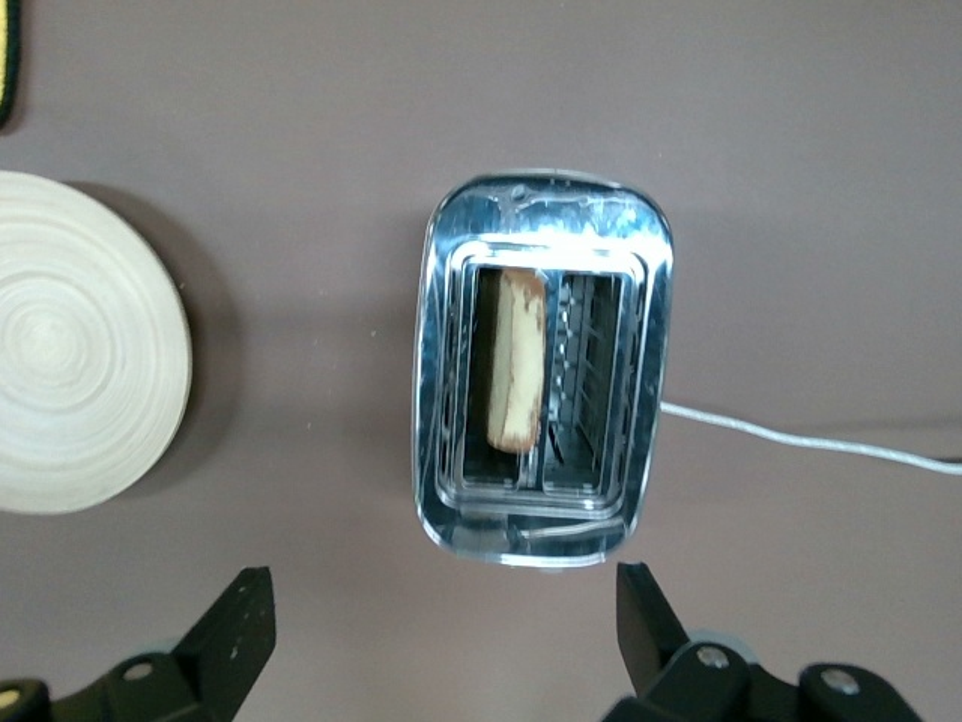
Left or right of the gripper: the slice at <513, 399>?
Answer:
right
Looking at the wrist camera feed, what's the up/down separation between the slice at <513, 399> and the gripper's pointing line in mm? A rough figure will do.
Answer:
up 17
Robot, how far forward along the approach axis is the slice at <513, 399> from your fingertips in mm? A rough figure will do. Number only.
Answer:
186
